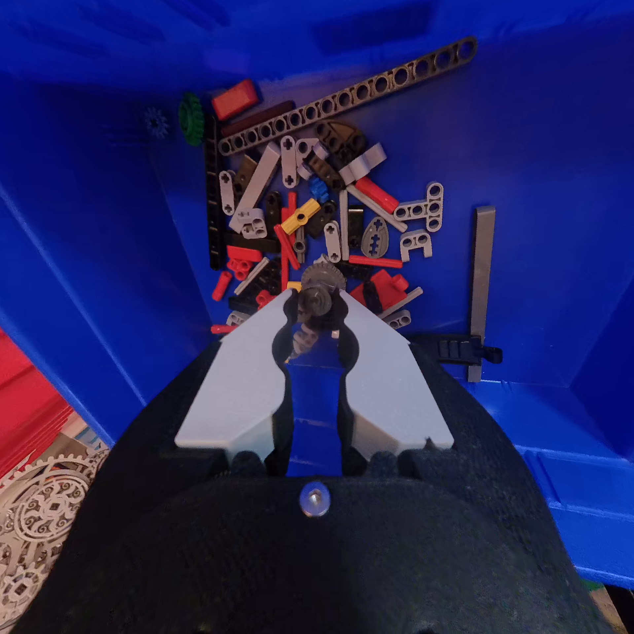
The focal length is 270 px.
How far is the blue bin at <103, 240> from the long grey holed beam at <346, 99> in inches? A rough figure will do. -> 5
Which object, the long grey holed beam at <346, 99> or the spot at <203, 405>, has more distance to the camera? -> long grey holed beam at <346, 99>
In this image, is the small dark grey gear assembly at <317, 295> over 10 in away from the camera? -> no
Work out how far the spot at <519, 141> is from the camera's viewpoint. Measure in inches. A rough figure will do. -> 5
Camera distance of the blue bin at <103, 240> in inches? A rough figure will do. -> 5
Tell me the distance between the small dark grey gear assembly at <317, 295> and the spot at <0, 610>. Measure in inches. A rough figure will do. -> 9
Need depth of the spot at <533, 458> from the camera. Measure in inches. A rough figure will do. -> 6
